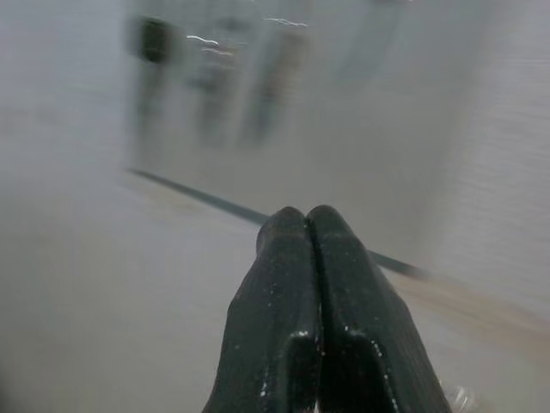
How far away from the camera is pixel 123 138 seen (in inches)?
13.78

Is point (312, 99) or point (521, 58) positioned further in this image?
point (312, 99)

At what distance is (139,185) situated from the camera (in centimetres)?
35.7

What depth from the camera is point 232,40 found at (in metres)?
0.261

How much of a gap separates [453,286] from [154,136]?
27.9 centimetres

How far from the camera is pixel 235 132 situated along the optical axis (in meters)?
0.281

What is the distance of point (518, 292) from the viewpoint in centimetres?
21.8

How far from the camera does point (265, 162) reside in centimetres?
27.5

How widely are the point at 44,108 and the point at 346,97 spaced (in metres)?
0.365

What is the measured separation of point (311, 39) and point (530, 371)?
0.262 m

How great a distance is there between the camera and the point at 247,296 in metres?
0.065

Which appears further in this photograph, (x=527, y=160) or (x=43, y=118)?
(x=43, y=118)

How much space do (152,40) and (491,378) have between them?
36.4 cm

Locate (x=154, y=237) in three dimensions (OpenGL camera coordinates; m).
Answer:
(-0.129, -0.036, -0.368)

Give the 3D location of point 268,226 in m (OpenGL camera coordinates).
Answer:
(-0.002, -0.006, -0.090)

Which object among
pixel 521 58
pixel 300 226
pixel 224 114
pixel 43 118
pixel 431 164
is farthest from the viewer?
pixel 43 118

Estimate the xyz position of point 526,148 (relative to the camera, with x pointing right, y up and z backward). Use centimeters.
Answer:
(14.2, 3.1, -19.6)

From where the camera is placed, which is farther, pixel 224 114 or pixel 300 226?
pixel 224 114

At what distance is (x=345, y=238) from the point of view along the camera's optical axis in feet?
0.253

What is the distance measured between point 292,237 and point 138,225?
0.335 metres

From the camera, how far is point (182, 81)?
292mm

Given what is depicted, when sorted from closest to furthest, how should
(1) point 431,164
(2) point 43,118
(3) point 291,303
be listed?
(3) point 291,303 < (1) point 431,164 < (2) point 43,118

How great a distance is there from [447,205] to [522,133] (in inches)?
2.23
